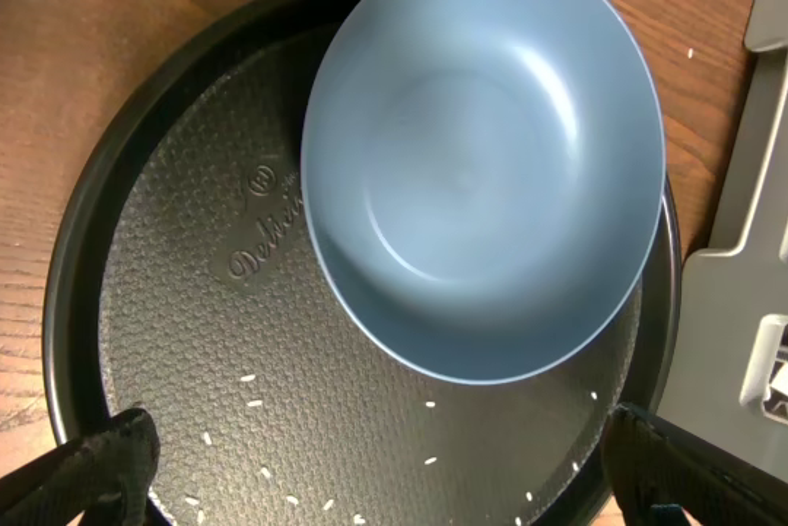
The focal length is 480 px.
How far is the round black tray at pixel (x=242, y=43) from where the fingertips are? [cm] The separation between the fingertips and the round black tray at pixel (x=242, y=43) measures 18.1 centimetres.
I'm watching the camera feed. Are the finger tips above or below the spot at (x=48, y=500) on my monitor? In the camera image, the finger tips are above the spot at (x=48, y=500).
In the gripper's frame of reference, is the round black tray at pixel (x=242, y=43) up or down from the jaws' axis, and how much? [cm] The gripper's vertical error to the round black tray at pixel (x=242, y=43), expressed in its own frame, is 6.8 centimetres up.
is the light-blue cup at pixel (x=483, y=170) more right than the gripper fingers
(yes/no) yes
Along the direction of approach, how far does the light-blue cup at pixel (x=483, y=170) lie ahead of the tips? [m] Counting only the direction the gripper points, the light-blue cup at pixel (x=483, y=170) is ahead of the jaw tips by 0.193 metres.
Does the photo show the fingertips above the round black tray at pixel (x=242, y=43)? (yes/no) No.
